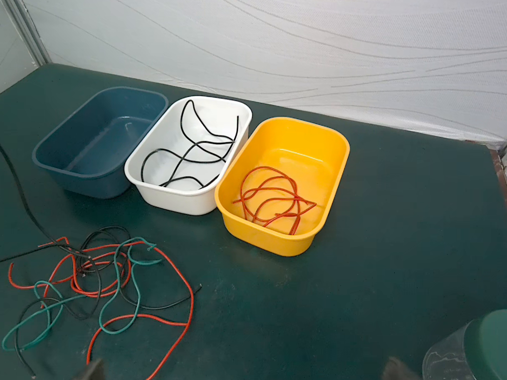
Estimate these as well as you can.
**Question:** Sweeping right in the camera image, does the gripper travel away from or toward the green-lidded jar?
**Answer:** toward

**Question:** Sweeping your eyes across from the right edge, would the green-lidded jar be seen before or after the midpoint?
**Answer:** before

